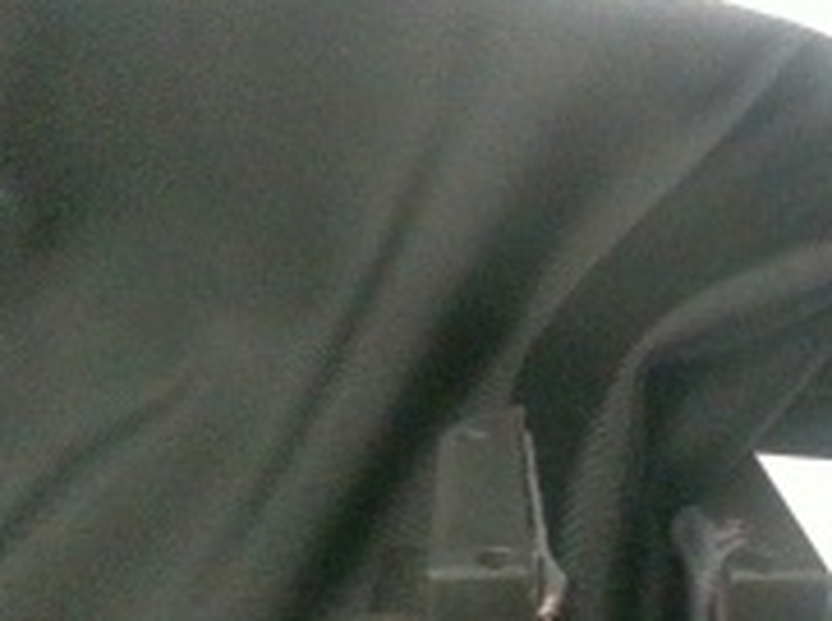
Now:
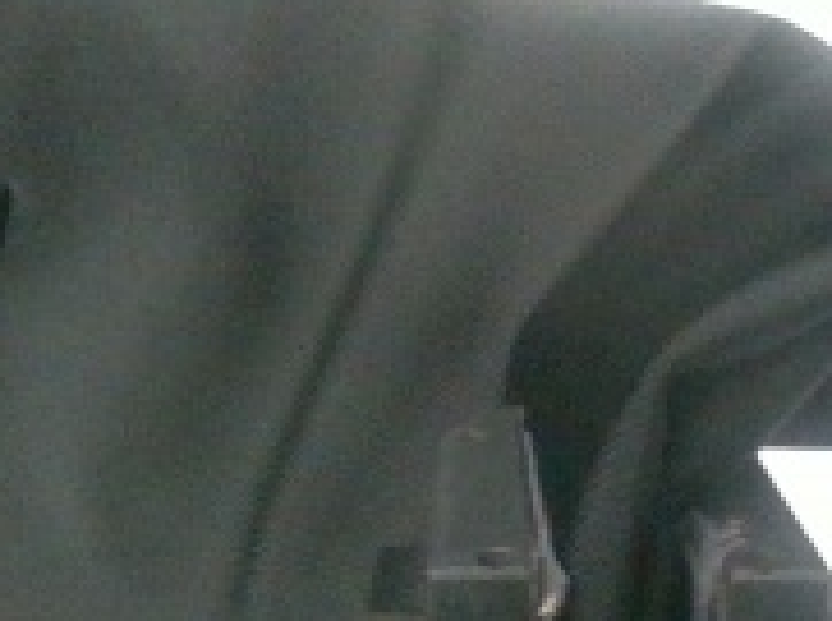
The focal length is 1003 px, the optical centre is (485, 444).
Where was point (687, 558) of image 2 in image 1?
on the gripper
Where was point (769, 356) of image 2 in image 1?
moved
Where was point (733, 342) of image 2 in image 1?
moved
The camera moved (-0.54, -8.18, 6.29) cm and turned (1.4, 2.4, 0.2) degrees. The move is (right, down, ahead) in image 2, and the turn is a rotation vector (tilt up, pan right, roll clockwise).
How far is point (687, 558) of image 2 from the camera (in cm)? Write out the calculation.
Match in image 1: it moves with the camera, so can't triangulate
Depth ≈ 8.3 cm
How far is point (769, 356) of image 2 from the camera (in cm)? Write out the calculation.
Match in image 1: it moved, so can't triangulate
Depth ≈ 9.2 cm
